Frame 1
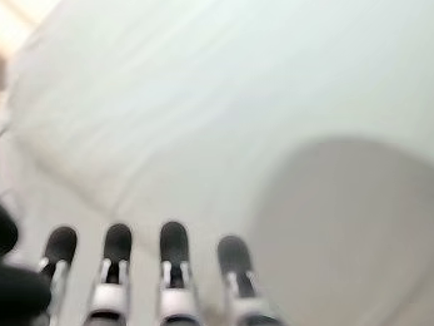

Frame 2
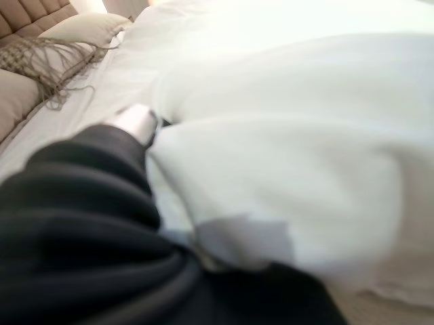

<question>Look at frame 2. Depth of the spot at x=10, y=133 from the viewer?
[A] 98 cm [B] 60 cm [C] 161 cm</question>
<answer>B</answer>
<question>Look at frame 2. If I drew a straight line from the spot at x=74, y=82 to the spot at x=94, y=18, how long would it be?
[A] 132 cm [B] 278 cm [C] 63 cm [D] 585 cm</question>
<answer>C</answer>
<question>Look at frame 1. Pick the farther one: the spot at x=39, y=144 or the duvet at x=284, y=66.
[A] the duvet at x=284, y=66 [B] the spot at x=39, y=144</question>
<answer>B</answer>
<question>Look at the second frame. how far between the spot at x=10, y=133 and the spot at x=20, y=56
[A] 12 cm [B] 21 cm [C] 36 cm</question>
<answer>C</answer>
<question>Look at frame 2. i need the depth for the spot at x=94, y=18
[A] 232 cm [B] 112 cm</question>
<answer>B</answer>
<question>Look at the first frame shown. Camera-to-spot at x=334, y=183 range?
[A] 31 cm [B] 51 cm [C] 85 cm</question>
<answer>A</answer>
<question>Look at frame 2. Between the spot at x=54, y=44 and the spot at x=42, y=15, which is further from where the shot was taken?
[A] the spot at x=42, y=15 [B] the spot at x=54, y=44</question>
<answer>A</answer>
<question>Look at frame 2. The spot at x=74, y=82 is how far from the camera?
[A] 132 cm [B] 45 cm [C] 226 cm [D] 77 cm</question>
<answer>D</answer>
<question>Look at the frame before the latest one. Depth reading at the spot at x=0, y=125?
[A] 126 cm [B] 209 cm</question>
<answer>A</answer>
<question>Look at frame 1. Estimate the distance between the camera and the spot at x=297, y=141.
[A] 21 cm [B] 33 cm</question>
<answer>B</answer>
